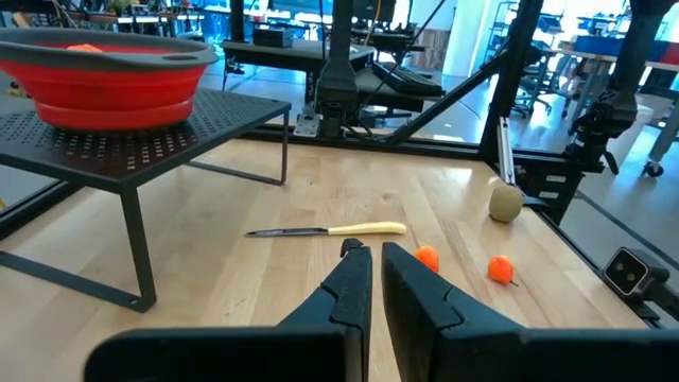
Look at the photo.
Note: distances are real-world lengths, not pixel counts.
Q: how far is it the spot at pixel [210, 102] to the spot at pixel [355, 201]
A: 263 millimeters
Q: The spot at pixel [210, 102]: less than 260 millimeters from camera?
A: no
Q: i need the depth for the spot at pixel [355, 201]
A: 560 millimeters
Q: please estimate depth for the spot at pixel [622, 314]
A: 381 millimeters
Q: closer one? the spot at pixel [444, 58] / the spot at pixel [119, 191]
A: the spot at pixel [119, 191]
